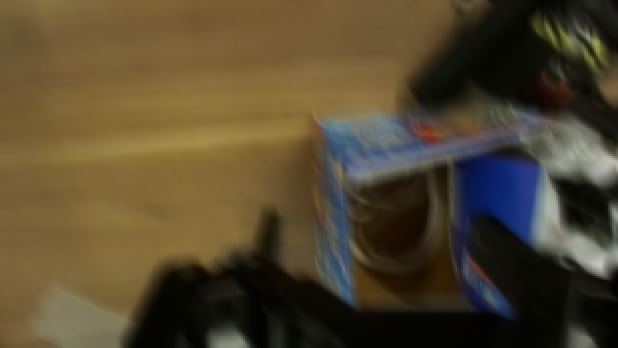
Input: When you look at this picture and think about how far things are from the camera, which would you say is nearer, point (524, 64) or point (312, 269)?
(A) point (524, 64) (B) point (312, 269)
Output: (A) point (524, 64)
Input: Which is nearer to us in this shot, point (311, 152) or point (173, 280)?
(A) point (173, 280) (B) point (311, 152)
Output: (A) point (173, 280)
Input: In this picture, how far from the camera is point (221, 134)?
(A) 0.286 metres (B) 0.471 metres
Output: (B) 0.471 metres
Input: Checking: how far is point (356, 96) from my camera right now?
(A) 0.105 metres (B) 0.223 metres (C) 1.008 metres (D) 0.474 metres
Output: (D) 0.474 metres
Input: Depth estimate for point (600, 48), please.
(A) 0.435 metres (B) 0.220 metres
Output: (A) 0.435 metres
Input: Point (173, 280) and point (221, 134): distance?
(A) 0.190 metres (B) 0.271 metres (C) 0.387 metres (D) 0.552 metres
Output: (C) 0.387 metres
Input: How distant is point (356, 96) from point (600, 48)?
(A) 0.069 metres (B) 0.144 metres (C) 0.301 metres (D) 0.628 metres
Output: (C) 0.301 metres
